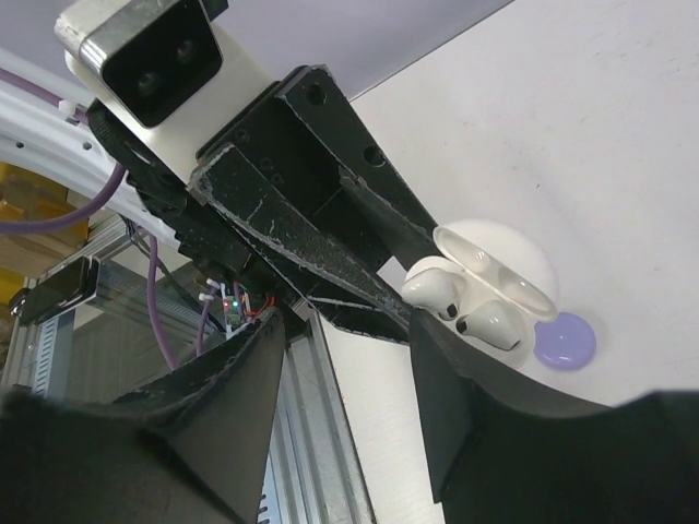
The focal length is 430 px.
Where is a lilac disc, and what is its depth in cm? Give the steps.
Pixel: (566, 343)
Edge pixels: (565, 312), (565, 369)
Size in pixels = 369 - 312 = 57 px
Real size ~ 4.7 cm
Distance from the camera = focal length * real size / size in pixels = 430 * 4.7 / 57 = 35.5 cm
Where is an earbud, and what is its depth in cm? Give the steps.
Pixel: (492, 322)
Edge pixels: (469, 313), (521, 333)
Size in pixels = sqrt((521 - 469)**2 + (333 - 313)**2) = 56 px
Real size ~ 1.7 cm
Distance from the camera = focal length * real size / size in pixels = 430 * 1.7 / 56 = 13.1 cm
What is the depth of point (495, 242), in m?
0.132
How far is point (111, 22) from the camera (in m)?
0.127
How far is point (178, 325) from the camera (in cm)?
58.8
